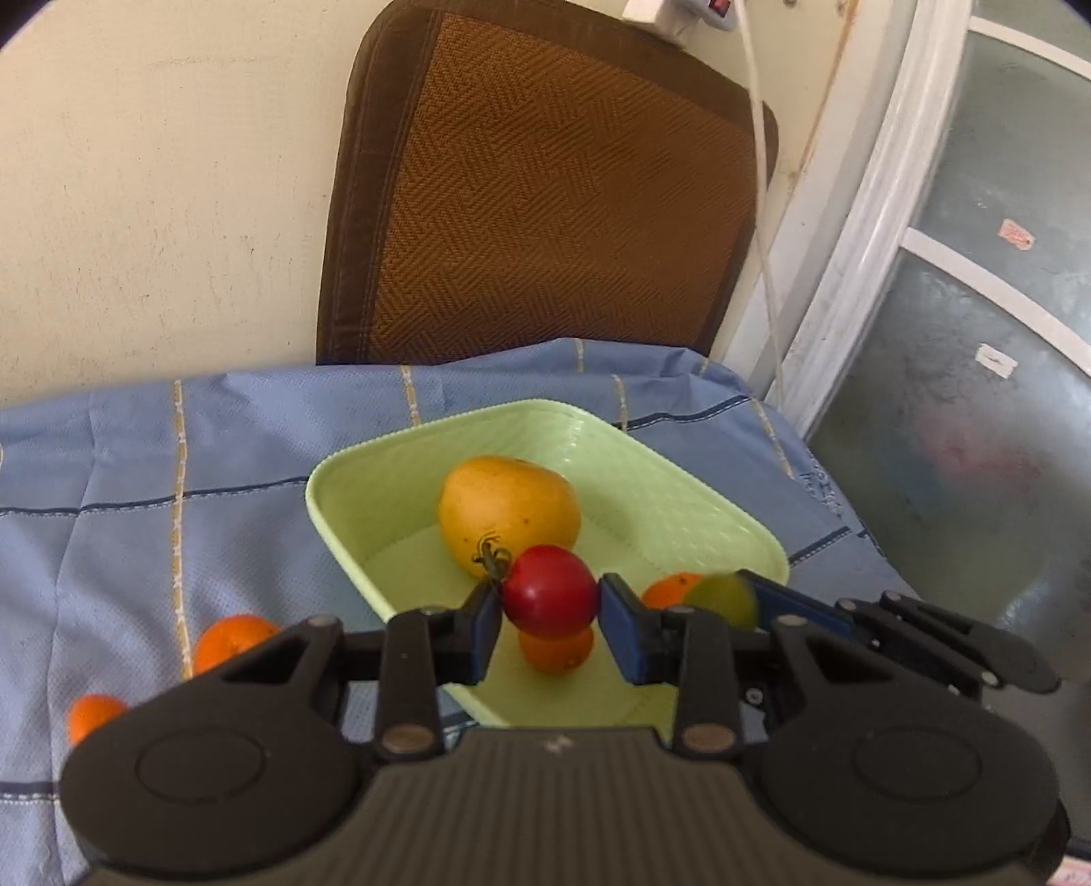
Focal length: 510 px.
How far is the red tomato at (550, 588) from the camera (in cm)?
15.4
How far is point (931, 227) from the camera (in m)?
0.343
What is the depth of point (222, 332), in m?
0.275
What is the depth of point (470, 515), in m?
0.206
